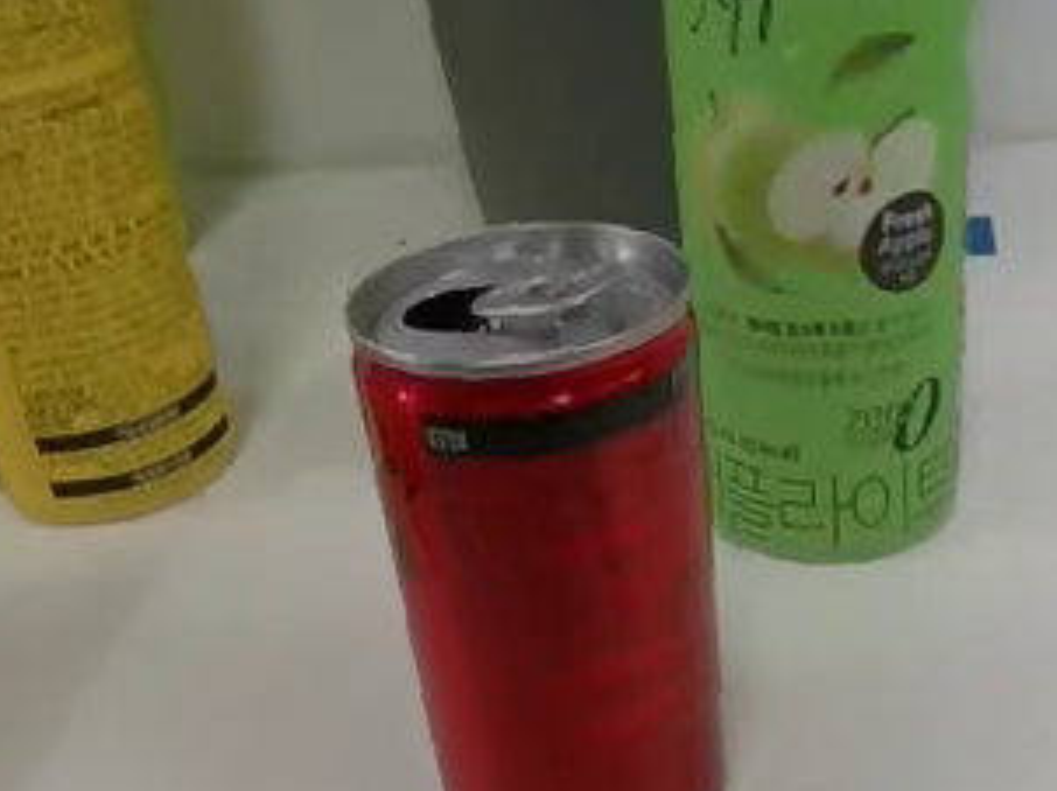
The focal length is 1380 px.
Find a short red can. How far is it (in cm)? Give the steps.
Pixel: (540, 558)
Edge pixels: (395, 578), (707, 533)
Size in pixels = √((707 - 395)² + (578 - 533)²) = 315 px
True size ≈ 4.9 cm
Depth = focal length · true size / size in pixels = 1380 · 4.9 / 315 = 21.5 cm
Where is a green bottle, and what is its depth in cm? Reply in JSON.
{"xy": [824, 78], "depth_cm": 26.0}
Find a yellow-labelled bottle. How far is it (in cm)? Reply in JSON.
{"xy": [5, 117], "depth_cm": 30.4}
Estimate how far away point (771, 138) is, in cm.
26.8
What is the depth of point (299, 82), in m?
0.594
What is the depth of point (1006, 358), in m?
0.405
